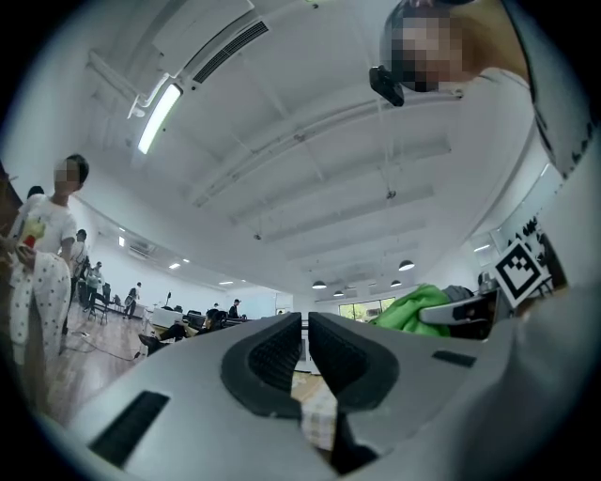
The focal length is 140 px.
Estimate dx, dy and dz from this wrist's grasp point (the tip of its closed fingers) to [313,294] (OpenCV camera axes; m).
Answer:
(0.591, 2.791, 6.912)

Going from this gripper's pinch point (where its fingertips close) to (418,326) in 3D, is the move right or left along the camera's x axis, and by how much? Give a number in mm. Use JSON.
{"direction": "right", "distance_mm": 182}

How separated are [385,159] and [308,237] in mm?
3218

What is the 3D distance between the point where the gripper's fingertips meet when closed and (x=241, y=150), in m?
2.63

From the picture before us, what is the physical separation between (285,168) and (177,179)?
238.9cm

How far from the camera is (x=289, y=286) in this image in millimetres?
5812

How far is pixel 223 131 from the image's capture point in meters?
1.75

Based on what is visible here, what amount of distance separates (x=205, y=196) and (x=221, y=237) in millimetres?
1188

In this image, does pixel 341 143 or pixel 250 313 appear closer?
pixel 341 143

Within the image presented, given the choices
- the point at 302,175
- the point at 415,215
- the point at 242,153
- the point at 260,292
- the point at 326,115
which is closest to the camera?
the point at 326,115

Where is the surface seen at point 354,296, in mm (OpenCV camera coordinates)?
(2597, 2789, 6427)

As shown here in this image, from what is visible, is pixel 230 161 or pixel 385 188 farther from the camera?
pixel 385 188

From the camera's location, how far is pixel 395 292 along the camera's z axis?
19.180 feet

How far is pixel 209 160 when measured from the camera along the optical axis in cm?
212.6

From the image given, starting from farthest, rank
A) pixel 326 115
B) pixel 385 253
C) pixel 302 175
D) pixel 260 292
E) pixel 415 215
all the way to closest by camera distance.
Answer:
pixel 260 292 > pixel 385 253 > pixel 415 215 > pixel 302 175 > pixel 326 115

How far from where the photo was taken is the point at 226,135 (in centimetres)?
181.3

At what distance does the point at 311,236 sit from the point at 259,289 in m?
3.76

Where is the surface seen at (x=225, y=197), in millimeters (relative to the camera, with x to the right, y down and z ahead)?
(-1836, -1021, 3111)

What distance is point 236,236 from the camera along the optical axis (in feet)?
13.21

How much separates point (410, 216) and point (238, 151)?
488.8cm

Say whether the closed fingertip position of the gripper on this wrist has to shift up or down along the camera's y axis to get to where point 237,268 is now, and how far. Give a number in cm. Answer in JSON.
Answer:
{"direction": "down", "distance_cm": 77.4}

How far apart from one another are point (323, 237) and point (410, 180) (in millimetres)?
3060

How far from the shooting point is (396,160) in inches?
90.12

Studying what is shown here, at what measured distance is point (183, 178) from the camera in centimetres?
234.7

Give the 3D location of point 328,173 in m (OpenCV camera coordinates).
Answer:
(0.540, -1.354, 2.689)

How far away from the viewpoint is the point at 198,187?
2491 mm

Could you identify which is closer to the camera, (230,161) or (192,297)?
(230,161)
